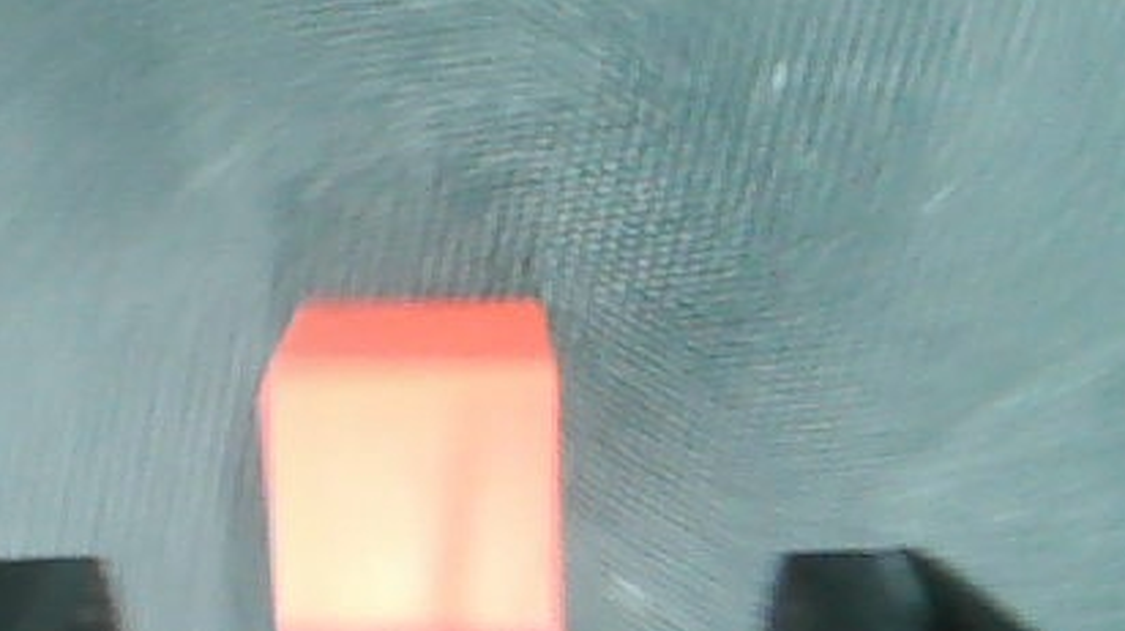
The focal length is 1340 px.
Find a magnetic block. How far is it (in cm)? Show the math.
Position in the image: (410, 416)
Edges: (265, 481), (557, 475)
Size in the image = sqrt((557 - 265)^2 + (481 - 475)^2) = 292 px
Actual size: about 3.4 cm
Distance from the camera = focal length * actual size / size in the image = 1340 * 3.4 / 292 = 15.6 cm
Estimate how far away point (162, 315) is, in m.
0.186
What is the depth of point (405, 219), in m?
0.182
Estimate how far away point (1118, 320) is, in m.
0.184
